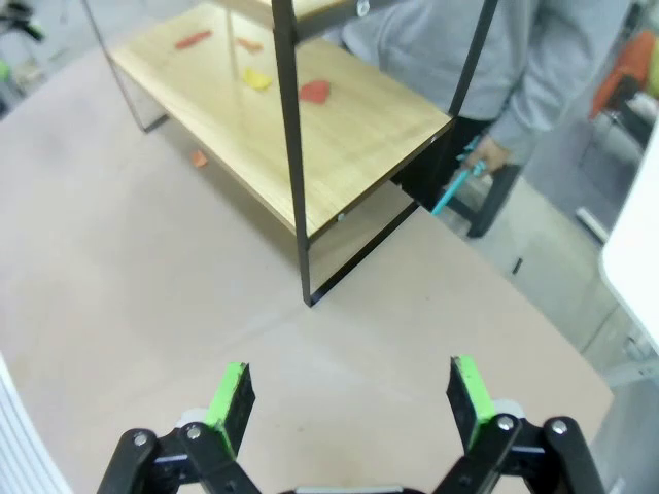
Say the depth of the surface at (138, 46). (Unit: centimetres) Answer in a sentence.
The surface at (138, 46) is at a depth of 39.1 centimetres.
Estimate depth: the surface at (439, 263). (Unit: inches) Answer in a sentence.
Relative to the camera, the surface at (439, 263) sits at a depth of 17.8 inches.
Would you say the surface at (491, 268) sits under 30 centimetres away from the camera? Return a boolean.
False
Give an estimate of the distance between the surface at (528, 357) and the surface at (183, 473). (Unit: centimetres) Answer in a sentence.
The distance of the surface at (528, 357) from the surface at (183, 473) is about 43.6 centimetres.
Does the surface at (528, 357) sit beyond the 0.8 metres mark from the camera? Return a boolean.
False
